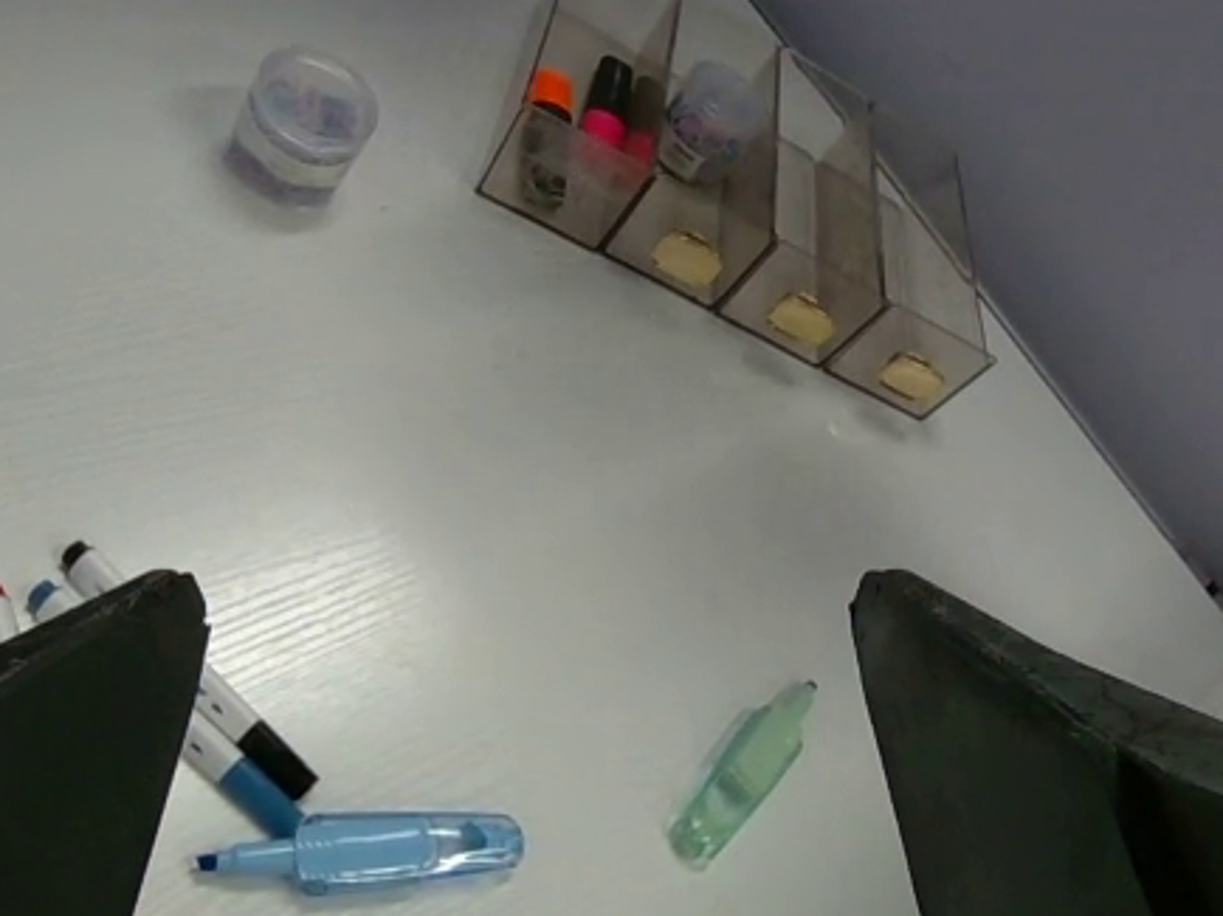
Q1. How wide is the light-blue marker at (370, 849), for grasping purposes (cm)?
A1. Around 2.5 cm, I'd say.

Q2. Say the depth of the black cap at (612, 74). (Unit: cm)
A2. The depth is 71.0 cm.

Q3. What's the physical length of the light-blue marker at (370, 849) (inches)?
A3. Estimated 4.6 in.

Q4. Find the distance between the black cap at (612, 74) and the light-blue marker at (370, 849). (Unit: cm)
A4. About 51.6 cm, straight-line.

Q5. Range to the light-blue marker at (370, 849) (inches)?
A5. Around 15.1 in.

